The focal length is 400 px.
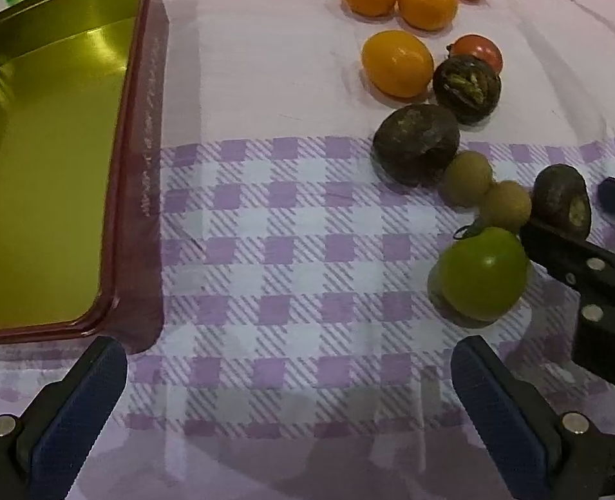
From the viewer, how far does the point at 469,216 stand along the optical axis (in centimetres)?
17.5

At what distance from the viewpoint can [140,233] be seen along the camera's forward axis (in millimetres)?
143

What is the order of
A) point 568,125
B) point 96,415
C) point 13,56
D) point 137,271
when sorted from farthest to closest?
point 13,56 > point 568,125 > point 137,271 > point 96,415

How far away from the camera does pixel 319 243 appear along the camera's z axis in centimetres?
16.9

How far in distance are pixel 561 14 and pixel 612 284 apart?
0.266 m

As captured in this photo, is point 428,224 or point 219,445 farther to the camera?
point 428,224

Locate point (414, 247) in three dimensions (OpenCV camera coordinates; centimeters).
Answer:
(4.7, -0.1, 16.9)

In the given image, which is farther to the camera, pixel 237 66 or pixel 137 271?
pixel 237 66

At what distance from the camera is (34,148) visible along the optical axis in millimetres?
191

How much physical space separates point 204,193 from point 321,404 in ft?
0.348

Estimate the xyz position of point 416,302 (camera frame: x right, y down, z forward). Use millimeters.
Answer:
(45, 22, 160)

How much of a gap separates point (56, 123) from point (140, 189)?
4.40 inches

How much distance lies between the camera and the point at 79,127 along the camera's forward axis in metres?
0.195

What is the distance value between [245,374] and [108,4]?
0.256m

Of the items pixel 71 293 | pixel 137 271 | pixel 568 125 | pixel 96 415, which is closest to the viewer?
pixel 96 415

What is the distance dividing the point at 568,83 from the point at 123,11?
0.312 meters

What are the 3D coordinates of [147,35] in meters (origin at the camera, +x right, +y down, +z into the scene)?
(-0.081, -0.109, 0.170)

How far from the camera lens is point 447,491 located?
5.12 inches

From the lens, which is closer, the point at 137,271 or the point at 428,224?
the point at 137,271

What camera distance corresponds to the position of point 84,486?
5.06 inches

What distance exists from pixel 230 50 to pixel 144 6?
0.203 feet

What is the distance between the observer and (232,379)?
148 millimetres

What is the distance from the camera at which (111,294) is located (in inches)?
4.44
